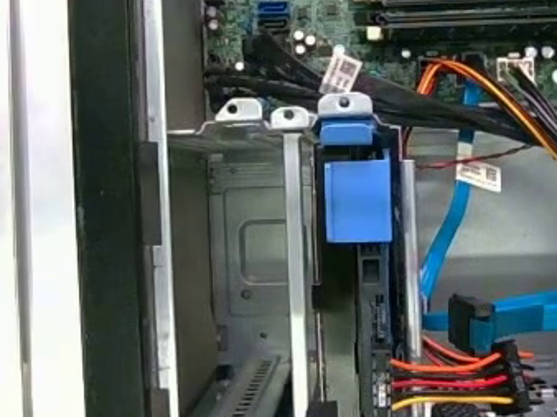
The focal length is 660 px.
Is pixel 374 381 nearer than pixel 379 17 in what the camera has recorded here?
Yes

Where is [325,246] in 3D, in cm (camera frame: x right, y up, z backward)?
(1.6, -1.2, -21.6)

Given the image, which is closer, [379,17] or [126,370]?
[126,370]

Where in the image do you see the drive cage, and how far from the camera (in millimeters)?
[241, 271], 371 millimeters

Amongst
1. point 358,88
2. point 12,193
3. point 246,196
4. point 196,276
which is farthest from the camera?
point 12,193

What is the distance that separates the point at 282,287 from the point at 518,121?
6.21 inches

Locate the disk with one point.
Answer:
(355, 208)

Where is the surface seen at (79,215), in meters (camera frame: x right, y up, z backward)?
(-0.059, -0.002, -0.204)

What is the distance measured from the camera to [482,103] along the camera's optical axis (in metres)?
0.306

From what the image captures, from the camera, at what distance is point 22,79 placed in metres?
0.391

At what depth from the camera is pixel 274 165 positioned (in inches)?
14.39

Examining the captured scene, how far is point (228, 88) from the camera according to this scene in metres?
0.344

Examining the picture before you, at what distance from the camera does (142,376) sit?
0.671ft

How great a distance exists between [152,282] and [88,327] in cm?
2.3

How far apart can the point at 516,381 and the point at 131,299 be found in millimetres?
129

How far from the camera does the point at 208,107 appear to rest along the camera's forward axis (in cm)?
35.7

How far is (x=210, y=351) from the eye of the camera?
13.63 inches

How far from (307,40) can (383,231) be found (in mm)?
162

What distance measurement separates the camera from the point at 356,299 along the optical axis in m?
0.218

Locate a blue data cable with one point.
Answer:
(523, 313)
